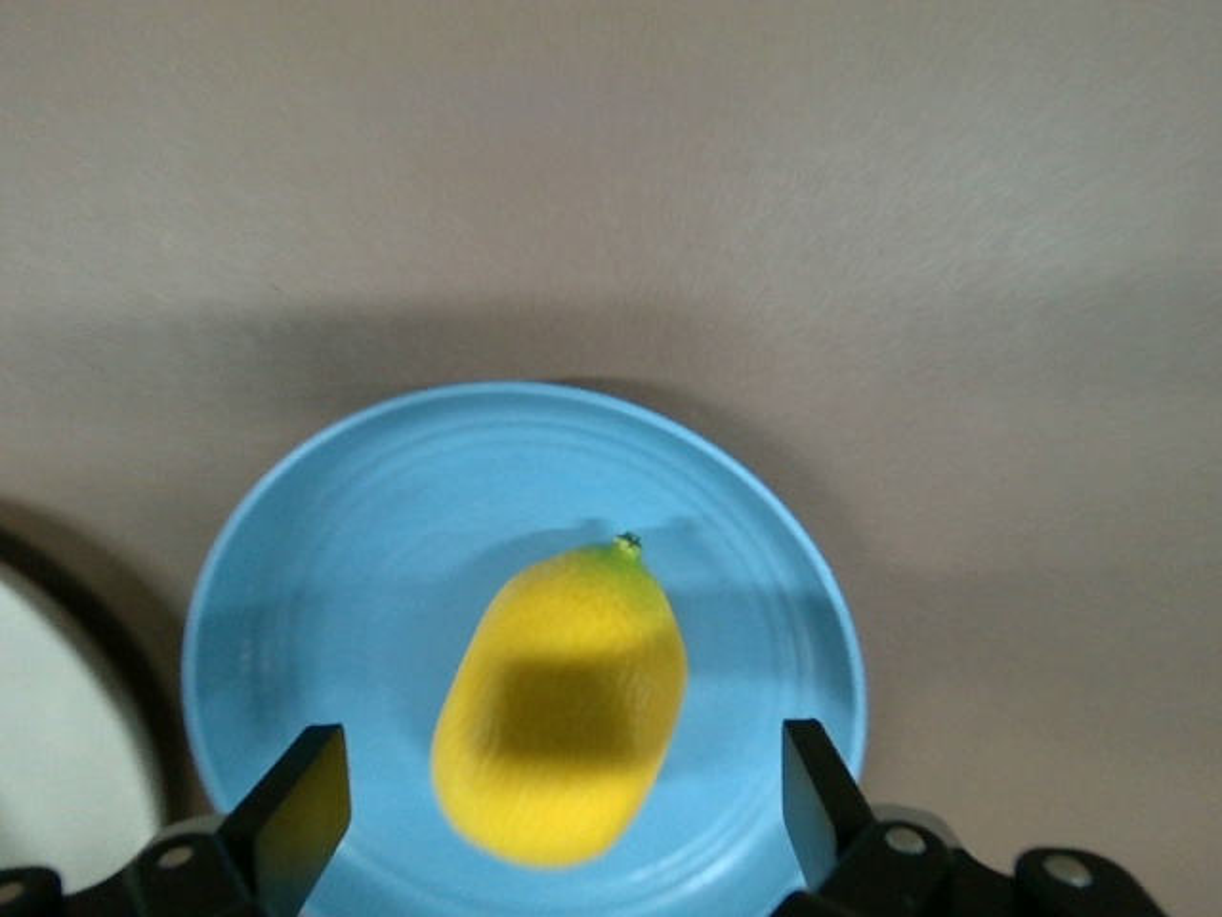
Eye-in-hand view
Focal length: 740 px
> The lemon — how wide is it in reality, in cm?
5.7
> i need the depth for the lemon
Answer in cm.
17.6
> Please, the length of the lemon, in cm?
8.7
